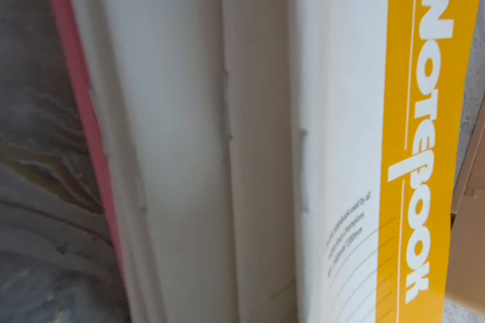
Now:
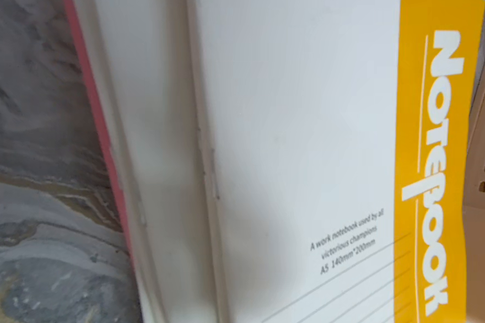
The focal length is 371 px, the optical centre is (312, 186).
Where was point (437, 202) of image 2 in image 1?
moved
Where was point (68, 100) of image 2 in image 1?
[23, 23]
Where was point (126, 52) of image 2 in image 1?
out of view
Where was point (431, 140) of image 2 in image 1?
moved
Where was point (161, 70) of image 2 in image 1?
out of view
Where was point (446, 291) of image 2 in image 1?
moved
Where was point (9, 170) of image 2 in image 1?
out of view
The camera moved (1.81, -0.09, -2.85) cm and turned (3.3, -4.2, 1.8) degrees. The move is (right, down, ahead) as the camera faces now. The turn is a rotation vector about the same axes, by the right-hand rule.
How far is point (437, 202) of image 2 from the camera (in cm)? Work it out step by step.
Match in image 1: it moved, so can't triangulate
Depth: about 17.0 cm
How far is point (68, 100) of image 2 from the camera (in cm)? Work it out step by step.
Match in image 1: (23, 23)
Lens distortion: small, but non-square pixels can throw off triangulation
Depth: about 11.0 cm
